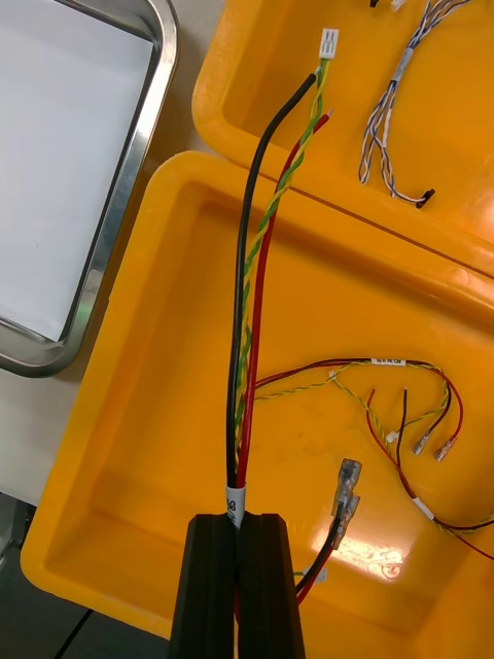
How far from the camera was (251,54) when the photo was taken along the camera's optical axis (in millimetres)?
213

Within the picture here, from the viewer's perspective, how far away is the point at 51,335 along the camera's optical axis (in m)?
0.300

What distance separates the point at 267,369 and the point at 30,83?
0.249 metres

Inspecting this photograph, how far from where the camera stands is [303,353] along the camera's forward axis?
0.964 ft

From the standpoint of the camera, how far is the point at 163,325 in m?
0.296

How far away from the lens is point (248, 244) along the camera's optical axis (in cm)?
27.9

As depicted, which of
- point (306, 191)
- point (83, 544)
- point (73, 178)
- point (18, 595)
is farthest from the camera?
point (18, 595)

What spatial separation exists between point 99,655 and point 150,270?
500 millimetres

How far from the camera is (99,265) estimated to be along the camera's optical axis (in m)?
0.260

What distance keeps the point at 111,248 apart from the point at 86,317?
50 mm

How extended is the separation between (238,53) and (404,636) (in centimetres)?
44.7

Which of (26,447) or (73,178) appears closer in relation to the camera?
(73,178)

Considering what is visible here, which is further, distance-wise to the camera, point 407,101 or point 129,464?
point 129,464

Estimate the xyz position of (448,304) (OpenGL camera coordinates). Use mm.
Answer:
(145, 17, -278)

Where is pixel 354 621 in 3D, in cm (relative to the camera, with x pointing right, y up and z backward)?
(9.9, -24.8, -34.0)

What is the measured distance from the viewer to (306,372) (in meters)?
0.297

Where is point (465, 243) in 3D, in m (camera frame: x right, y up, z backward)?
(0.119, 0.045, -0.211)

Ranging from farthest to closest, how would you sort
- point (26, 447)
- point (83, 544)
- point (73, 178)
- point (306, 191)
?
point (26, 447) > point (83, 544) > point (73, 178) > point (306, 191)

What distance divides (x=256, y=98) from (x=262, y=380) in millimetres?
190

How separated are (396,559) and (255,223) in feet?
0.953

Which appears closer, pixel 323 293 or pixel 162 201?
pixel 162 201

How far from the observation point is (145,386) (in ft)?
1.009

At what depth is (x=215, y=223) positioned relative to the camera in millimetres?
278
